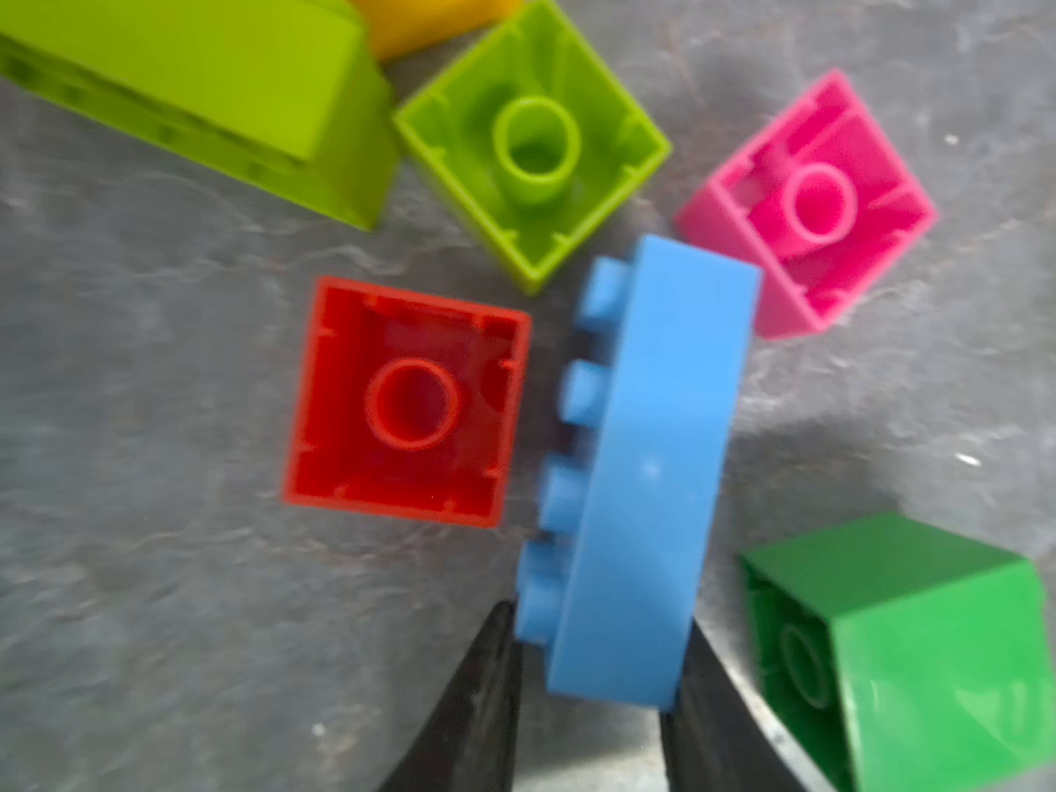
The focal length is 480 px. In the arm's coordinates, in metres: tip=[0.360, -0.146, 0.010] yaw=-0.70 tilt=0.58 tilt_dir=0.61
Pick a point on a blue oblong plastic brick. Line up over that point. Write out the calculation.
Blue oblong plastic brick: pixel (605, 579)
Where the gripper would land: (585, 637)
Offset right in the image ~ -0.002 m
Offset up in the image ~ 0.019 m
Image right, in the arm's axes = (cos(yaw), sin(yaw)) = (cos(-0.70), sin(-0.70)) = (0.765, -0.644)
Image up, in the arm's axes = (-sin(yaw), cos(yaw)) = (0.644, 0.765)
Move = offset right * image right + offset up * image up = -0.002 * (0.765, -0.644) + 0.019 * (0.644, 0.765) = (0.011, 0.016) m
New position = tip + move = (0.360, -0.146) + (0.011, 0.016) = (0.371, -0.130) m
Length of the move = sqrt(0.011**2 + 0.016**2) = 0.019 m
Lined up before the move (within 0.02 m)? 0.019 < 0.02, so yes
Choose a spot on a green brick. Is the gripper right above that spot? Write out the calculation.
Green brick: pixel (910, 686)
Where the gripper would land: (585, 637)
Offset right in the image ~ 0.050 m
Offset up in the image ~ 0.000 m
Image right, in the arm's axes = (cos(yaw), sin(yaw)) = (cos(-0.70), sin(-0.70)) = (0.765, -0.644)
Image up, in the arm's axes = (-sin(yaw), cos(yaw)) = (0.644, 0.765)
Move = offset right * image right + offset up * image up = 0.050 * (0.765, -0.644) + 0.000 * (0.644, 0.765) = (0.038, -0.032) m
New position = tip + move = (0.360, -0.146) + (0.038, -0.032) = (0.398, -0.178) m
Length of the move = sqrt(0.038**2 + (-0.032)**2) = 0.050 m
Lined up (within 0.02 m)? 0.050 >= 0.02, so no
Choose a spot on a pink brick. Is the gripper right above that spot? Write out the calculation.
Pink brick: pixel (814, 205)
Where the gripper would land: (585, 637)
Offset right in the image ~ 0.042 m
Offset up in the image ~ 0.079 m
Image right, in the arm's axes = (cos(yaw), sin(yaw)) = (cos(-0.70), sin(-0.70)) = (0.765, -0.644)
Image up, in the arm's axes = (-sin(yaw), cos(yaw)) = (0.644, 0.765)
Move = offset right * image right + offset up * image up = 0.042 * (0.765, -0.644) + 0.079 * (0.644, 0.765) = (0.083, 0.033) m
New position = tip + move = (0.360, -0.146) + (0.083, 0.033) = (0.443, -0.113) m
Length of the move = sqrt(0.083**2 + 0.033**2) = 0.089 m
Lined up (within 0.02 m)? 0.089 >= 0.02, so no
